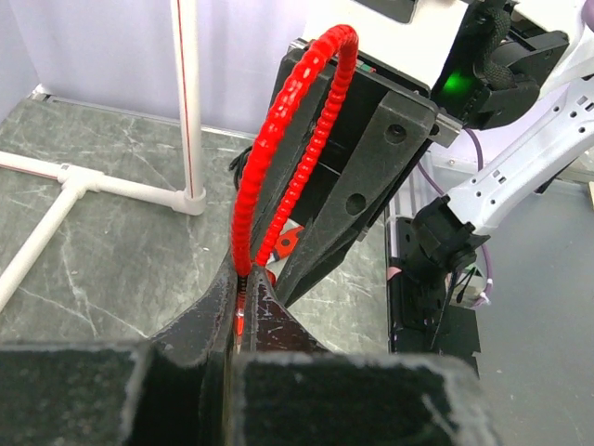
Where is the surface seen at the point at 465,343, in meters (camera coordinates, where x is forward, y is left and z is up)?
(0.582, -0.236, -0.170)

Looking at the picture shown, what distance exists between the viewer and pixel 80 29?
0.676 m

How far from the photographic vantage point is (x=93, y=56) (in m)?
0.715

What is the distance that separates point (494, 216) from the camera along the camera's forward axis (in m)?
0.497

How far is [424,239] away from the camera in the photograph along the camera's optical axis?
0.554m

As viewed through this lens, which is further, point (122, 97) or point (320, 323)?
point (122, 97)

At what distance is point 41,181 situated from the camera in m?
0.617

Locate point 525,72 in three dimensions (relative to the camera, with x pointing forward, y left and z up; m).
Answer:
(0.264, -0.143, 0.094)

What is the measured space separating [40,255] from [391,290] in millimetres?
515

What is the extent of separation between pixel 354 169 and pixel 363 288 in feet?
1.526

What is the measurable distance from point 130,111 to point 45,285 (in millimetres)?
392

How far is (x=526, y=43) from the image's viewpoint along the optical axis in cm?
26.4

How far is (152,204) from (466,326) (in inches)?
20.14

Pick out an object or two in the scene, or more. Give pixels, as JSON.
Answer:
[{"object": "cable", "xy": [272, 128]}]

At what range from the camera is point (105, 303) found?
0.520 m

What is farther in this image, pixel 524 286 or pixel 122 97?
pixel 122 97

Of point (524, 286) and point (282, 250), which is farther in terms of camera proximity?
point (524, 286)

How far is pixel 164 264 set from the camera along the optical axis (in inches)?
22.51
